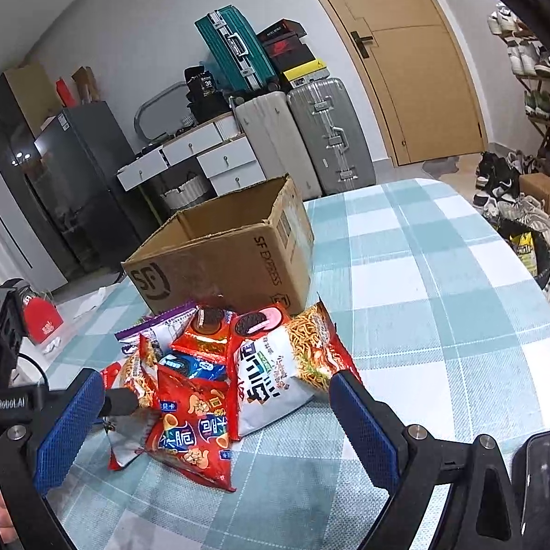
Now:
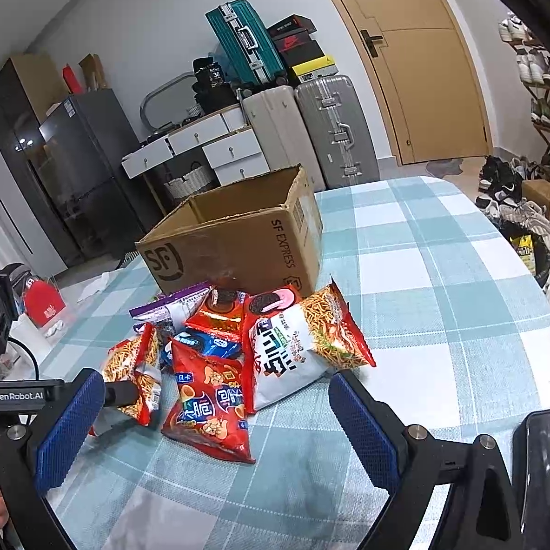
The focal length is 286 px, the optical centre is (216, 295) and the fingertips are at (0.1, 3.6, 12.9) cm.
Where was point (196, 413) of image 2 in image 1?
[178, 442]
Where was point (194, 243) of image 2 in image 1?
[179, 262]
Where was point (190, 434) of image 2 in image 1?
[173, 461]
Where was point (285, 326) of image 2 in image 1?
[269, 350]
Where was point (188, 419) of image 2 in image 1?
[170, 447]
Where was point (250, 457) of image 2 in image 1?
[231, 486]
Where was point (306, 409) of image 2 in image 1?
[292, 435]
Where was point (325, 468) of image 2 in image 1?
[310, 495]
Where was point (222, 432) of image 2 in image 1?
[204, 462]
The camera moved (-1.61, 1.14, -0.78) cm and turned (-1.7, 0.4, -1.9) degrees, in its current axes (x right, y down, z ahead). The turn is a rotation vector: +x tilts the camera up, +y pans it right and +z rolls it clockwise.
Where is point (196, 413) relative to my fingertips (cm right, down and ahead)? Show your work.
Match in image 1: (178, 442)
Lens distortion: too large to triangulate
Depth by eye ≈ 17.1 cm
Right of the camera ≈ -1.3 cm
Down from the camera ≈ 7.6 cm
Offset = (right, down, depth) - fingertips = (-1.3, 7.6, 17.1) - (0.1, 3.6, 12.9) = (-1.4, 4.0, 4.2) cm
Between the fingers? no
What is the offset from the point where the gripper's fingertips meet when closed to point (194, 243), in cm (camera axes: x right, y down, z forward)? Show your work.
Match in image 1: (179, 262)
Lens distortion: small
With the camera's turn undone = (179, 262) rotated by (1.7, -0.4, 1.9) degrees = (178, 252)
Disparity in x = 178 - 194 = -16 px
Pixels from centre = 178 - 216 = -38 px
Depth = (focal length × move right - pixels from centre × move ahead) / disparity = (286 × (-1.61) - (-38) × (-0.78)) / (-16) = (-460.46 - 29.64) / (-16) = -490.1 / (-16) = 30.6 cm
Right of the camera = (x - centre x) × depth / focal length = (194 - 216) × 30.6 / 286 = -2.4 cm
Down from the camera = (y - centre y) × depth / focal length = (243 - 295) × 30.6 / 286 = -5.6 cm
Offset = (right, down, depth) - fingertips = (-2.4, -5.6, 30.6) - (0.1, 3.6, 12.9) = (-2.5, -9.2, 17.7) cm
Between the fingers? no
